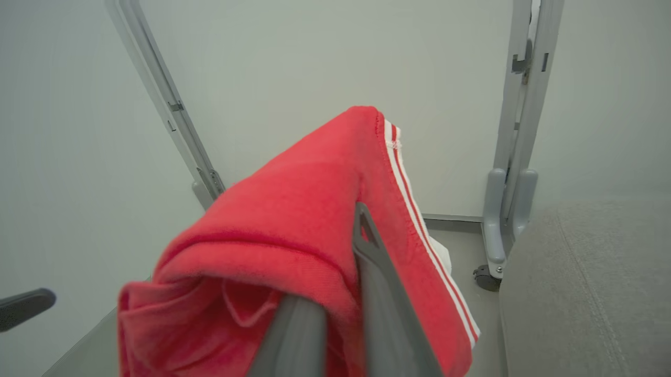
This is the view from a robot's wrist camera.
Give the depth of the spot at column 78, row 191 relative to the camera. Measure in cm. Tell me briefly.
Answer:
60 cm from the camera.
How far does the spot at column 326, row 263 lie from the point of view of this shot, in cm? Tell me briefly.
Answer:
Around 8 cm.
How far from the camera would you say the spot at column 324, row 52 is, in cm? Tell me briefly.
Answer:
About 63 cm from the camera.
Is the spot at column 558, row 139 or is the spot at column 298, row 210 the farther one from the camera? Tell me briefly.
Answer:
Probably the spot at column 558, row 139.
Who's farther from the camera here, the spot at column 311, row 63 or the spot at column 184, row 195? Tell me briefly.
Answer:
The spot at column 184, row 195 is more distant.
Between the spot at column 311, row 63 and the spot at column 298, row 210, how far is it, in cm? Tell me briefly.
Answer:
Looks like 66 cm.
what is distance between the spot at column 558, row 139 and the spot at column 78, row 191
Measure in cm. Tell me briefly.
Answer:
Roughly 113 cm in a straight line.
